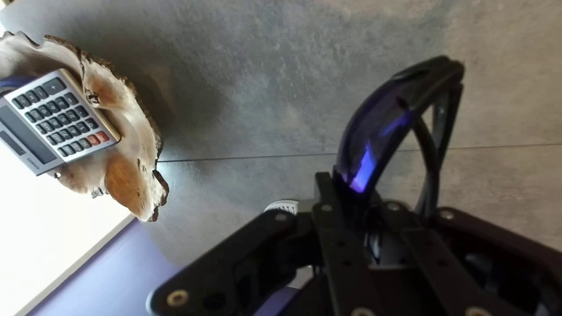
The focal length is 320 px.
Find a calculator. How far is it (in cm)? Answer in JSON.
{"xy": [55, 130], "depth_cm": 40.2}
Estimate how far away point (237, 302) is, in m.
0.088
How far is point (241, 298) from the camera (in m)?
0.094
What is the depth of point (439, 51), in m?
0.214
